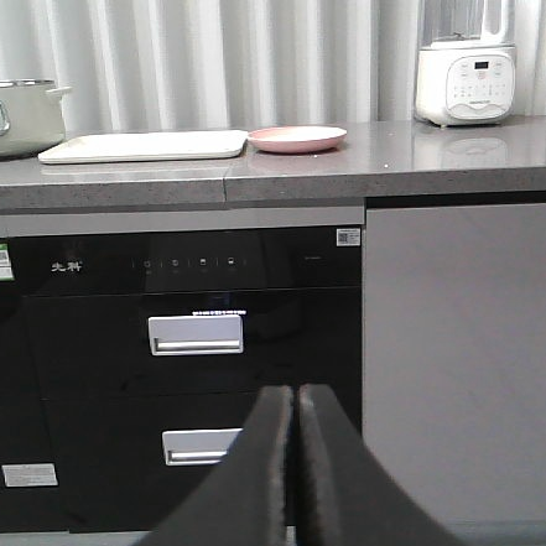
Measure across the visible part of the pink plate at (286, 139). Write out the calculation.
Physical span ≈ 17.4 cm
Opposite edges: (249, 139), (342, 139)
Apparent span = 342 - 249 = 93 px
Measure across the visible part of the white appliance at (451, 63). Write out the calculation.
Physical span ≈ 20.9 cm
Opposite edges: (417, 63), (514, 63)
Apparent span = 514 - 417 = 97 px
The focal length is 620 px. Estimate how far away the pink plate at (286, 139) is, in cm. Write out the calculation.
Depth = focal length · physical span / apparent span = 620 · 17.4 / 93 = 116.0 cm
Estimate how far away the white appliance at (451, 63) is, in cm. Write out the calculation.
Depth = focal length · physical span / apparent span = 620 · 20.9 / 97 = 133.6 cm
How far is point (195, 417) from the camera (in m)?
1.152
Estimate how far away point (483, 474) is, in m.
1.198
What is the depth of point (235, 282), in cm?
104.9
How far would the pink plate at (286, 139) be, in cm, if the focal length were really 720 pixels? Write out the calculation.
Depth = focal length · physical span / apparent span = 720 · 17.4 / 93 = 134.7 cm
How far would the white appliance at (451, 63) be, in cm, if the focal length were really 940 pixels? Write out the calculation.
Depth = focal length · physical span / apparent span = 940 · 20.9 / 97 = 202.5 cm
